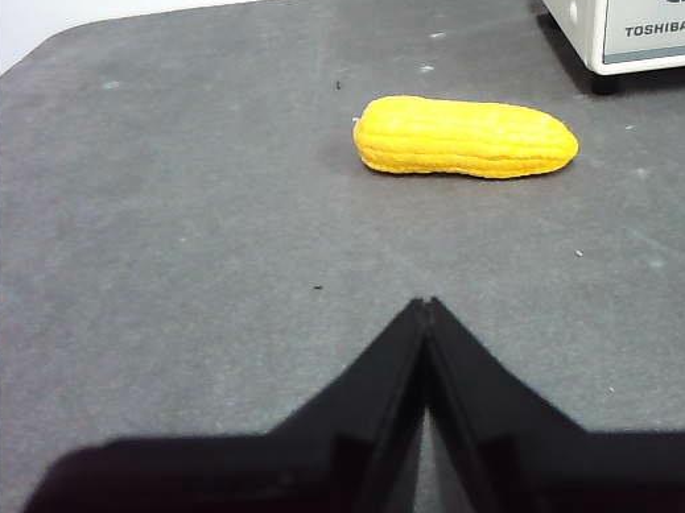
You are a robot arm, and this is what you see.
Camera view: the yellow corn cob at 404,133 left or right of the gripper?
left
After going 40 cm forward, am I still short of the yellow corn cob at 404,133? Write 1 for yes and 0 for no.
0
